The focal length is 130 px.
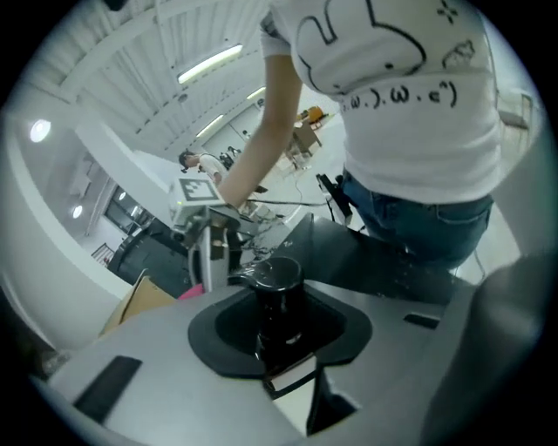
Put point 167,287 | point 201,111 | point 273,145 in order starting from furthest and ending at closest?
point 201,111
point 167,287
point 273,145

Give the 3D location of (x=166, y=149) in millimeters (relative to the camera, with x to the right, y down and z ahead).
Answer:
(-3345, -2100, 2993)

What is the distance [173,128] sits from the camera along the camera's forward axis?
98.90 inches

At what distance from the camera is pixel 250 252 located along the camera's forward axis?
854mm

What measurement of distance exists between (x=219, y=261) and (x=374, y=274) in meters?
0.240

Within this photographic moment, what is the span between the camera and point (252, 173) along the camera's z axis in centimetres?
26.1

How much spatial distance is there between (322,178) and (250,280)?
270 millimetres

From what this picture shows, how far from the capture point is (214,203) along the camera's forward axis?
17.3 cm

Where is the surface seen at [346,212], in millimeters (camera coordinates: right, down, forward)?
(152, -14, 265)

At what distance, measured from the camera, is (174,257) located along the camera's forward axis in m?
0.867

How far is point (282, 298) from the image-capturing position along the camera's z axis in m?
0.088

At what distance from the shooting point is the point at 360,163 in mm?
185

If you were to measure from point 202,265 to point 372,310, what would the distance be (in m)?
0.173

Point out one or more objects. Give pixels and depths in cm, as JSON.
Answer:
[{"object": "black soap dispenser", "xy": [280, 283], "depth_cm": 8.9}]

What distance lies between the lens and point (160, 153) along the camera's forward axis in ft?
9.391

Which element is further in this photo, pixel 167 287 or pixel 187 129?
pixel 187 129

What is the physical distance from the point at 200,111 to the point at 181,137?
0.965 metres

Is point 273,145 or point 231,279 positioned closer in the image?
point 231,279
